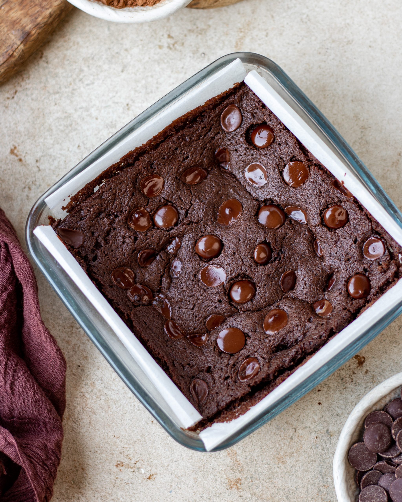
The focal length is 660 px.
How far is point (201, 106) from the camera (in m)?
0.39
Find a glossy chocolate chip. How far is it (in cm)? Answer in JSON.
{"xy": [377, 437], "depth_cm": 40.3}
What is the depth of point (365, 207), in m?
0.38
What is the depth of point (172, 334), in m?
0.38
